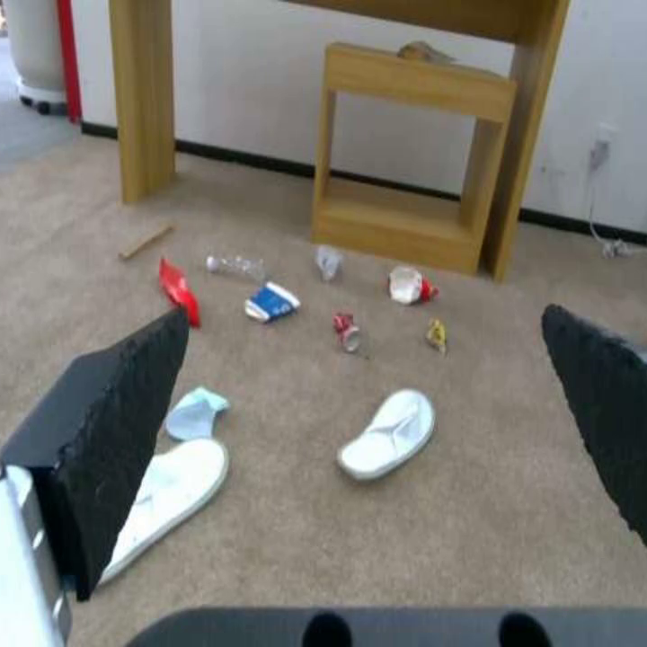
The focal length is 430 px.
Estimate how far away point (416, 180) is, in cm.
202.4
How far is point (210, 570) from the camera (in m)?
0.618
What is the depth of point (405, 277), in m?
1.271
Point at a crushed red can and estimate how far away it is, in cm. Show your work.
Pixel: (348, 331)
Endpoints: (341, 313), (355, 351)
Span in pixels = sqrt((355 - 341)^2 + (351 - 313)^2) = 40 px
Real span ≈ 10.0 cm
Depth = focal length * real span / span in pixels = 430 * 10.0 / 40 = 107.5 cm
